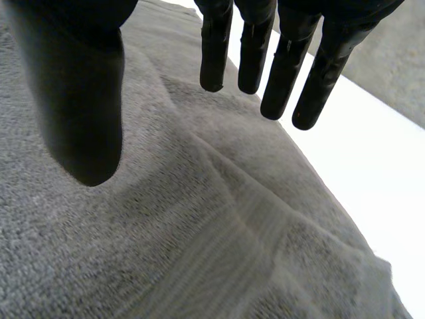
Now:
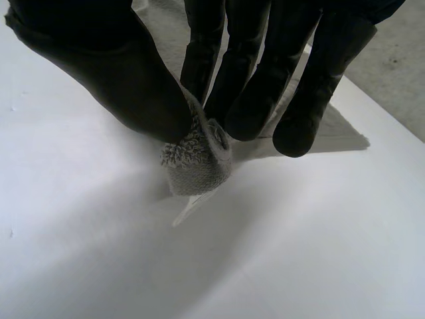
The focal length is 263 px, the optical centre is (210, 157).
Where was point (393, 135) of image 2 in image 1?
out of view
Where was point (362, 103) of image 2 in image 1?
[418, 137]
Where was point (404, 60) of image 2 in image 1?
out of view
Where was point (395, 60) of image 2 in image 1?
out of view
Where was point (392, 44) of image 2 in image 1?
out of view
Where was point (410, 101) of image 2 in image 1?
out of view
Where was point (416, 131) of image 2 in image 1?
out of view
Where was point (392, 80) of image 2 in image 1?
out of view
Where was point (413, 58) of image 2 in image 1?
out of view
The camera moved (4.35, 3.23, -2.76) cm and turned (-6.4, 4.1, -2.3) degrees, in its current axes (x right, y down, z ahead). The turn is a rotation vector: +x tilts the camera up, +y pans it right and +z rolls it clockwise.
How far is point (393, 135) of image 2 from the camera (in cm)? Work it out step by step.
Match in image 1: out of view, so can't triangulate
Depth ~ 47.2 cm
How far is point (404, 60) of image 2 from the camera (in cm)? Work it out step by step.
Match in image 1: out of view, so can't triangulate
Depth ~ 50.9 cm
